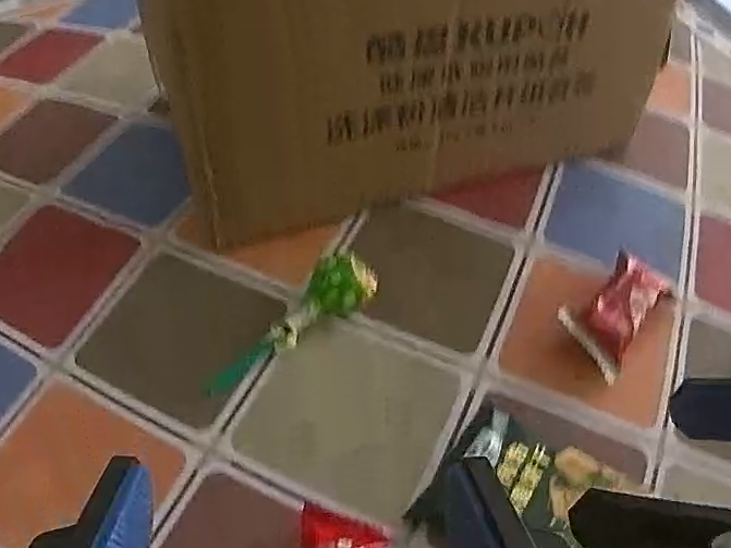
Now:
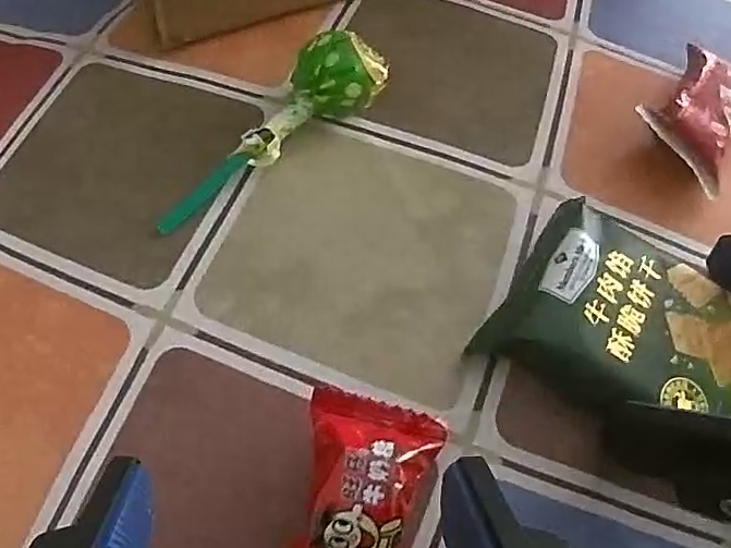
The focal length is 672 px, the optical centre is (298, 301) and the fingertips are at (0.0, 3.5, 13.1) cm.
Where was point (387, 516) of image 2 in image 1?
out of view
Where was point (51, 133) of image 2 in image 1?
[132, 306]
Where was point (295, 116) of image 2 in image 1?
[308, 316]
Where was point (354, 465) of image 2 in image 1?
out of view
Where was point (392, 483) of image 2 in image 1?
out of view
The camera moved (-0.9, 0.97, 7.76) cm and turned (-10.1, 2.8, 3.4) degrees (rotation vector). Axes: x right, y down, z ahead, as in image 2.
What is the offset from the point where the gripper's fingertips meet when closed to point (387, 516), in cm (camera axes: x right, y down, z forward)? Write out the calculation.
In image 1: out of view, so can't triangulate
Depth by eye ~ 12.1 cm
Right of the camera ~ 1.7 cm
Down from the camera ~ 4.1 cm
Offset = (right, down, depth) - fingertips = (1.7, 4.1, 12.1) - (0.0, 3.5, 13.1) = (1.7, 0.6, -1.0) cm
Would the fingertips close on that exact spot? yes
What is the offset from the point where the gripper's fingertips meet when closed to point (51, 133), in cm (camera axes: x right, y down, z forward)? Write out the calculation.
In image 1: (132, 306)
Lens distortion: too large to triangulate
Depth by eye ~ 18.9 cm
Right of the camera ~ -7.5 cm
Down from the camera ~ -5.1 cm
Offset = (right, down, depth) - fingertips = (-7.5, -5.1, 18.9) - (0.0, 3.5, 13.1) = (-7.5, -8.6, 5.8) cm
Would the fingertips close on that exact spot? no
